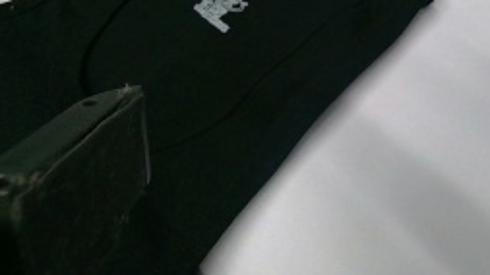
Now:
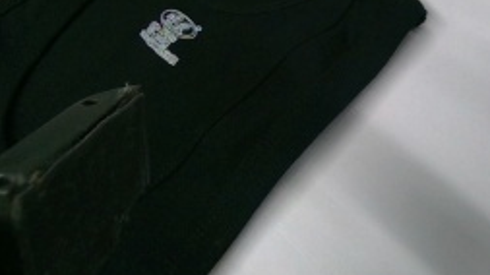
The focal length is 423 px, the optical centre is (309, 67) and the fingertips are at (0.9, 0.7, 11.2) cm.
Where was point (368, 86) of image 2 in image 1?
[384, 53]
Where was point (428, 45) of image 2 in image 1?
[436, 20]
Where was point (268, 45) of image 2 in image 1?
[305, 17]
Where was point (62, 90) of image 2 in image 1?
[128, 51]
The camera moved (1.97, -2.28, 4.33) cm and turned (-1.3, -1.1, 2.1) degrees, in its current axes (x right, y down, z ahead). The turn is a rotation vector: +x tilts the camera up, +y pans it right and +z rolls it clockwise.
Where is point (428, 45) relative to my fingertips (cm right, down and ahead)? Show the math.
Same point in image 1: (436, 20)
Lens distortion: small
Corrected for the turn = (436, 20) rotated by (1.3, 1.1, -2.1) degrees = (443, 5)
Parallax in y = 5 - 45 = -40 px
Pixels from centre = 5 - 67 = -62 px
Depth = (focal length · move down - pixels from centre · move ahead) / parallax = (423 · (-2.28) - (-62) · 4.33) / (-40) = (-964.44 - (-268.46)) / (-40) = -695.98 / (-40) = 17.4 cm
Right of the camera = (x - centre x) · depth / focal length = (428 - 309) · 17.4 / 423 = 4.9 cm
Down from the camera = (y - centre y) · depth / focal length = (45 - 67) · 17.4 / 423 = -0.9 cm
Offset = (right, down, depth) - fingertips = (4.9, -0.9, 17.4) - (0.9, 0.7, 11.2) = (4.0, -1.6, 6.2) cm
Between the fingers? no
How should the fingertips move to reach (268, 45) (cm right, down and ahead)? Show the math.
Same point in image 1: (305, 17)
Lens distortion: small
Corrected for the turn = (305, 17) rotated by (1.3, 1.1, -2.1) degrees = (311, 7)
Parallax in x = 311 - 268 = 43 px
Pixels from centre = 311 - 309 = 2 px
Depth = (focal length · move right - pixels from centre · move ahead) / parallax = (423 · 1.97 - 2 · 4.33) / 43 = (833.31 - 8.66) / 43 = 824.65 / 43 = 19.2 cm
Right of the camera = (x - centre x) · depth / focal length = (268 - 309) · 19.2 / 423 = -1.9 cm
Down from the camera = (y - centre y) · depth / focal length = (45 - 67) · 19.2 / 423 = -1.0 cm
Offset = (right, down, depth) - fingertips = (-1.9, -1.0, 19.2) - (0.9, 0.7, 11.2) = (-2.8, -1.7, 8.0) cm
Between the fingers? no
